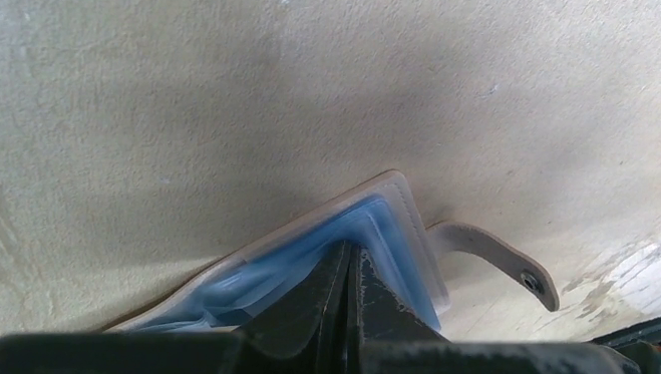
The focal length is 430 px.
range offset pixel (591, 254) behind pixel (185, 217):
115 mm
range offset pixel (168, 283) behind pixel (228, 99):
35 mm
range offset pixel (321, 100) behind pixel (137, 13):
26 mm
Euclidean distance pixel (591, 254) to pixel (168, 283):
228 mm
